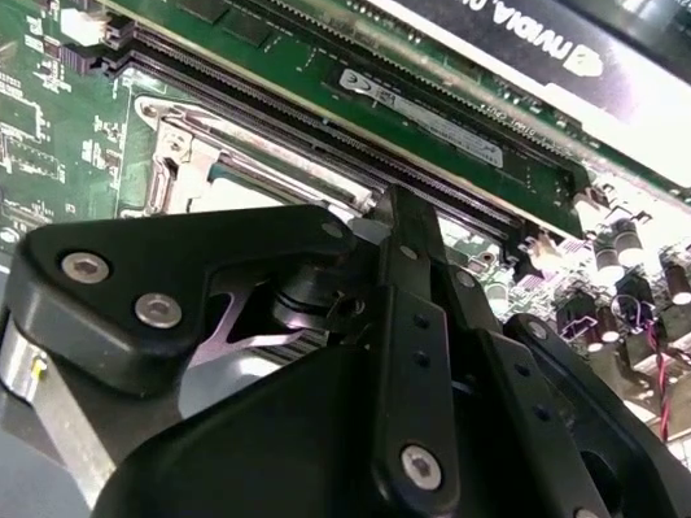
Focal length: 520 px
Q1. I'd like the distance from the camera to the spot at pixel [377, 255]. In centimetres, please.
A1. 12.7

Q2. Is it the graphics card at [537, 30] or the spot at pixel [396, 109] that's closer to the camera?
A2. graphics card at [537, 30]

Q3. What depth does the camera see the spot at pixel [469, 499] at (centimetres)?
A3. 7.2

Q4. Does the spot at pixel [571, 83] appear deeper in the image than the spot at pixel [241, 235]? Reply YES or NO.
A4. NO

Q5. Would you say the spot at pixel [25, 208] or the spot at pixel [520, 347] is farther from the camera?
A5. spot at pixel [25, 208]

Q6. How far are the spot at pixel [571, 83] and the spot at pixel [25, 208] from each other (centimetres)?
A6. 22.7

Q7. Report the point-to-point distance between the graphics card at [537, 30] and the spot at pixel [241, 235]. In centimetres, please.
A7. 6.2

Q8. How distant is the spot at pixel [520, 347] from the spot at pixel [469, 499] (centimetres)?
A8. 3.7

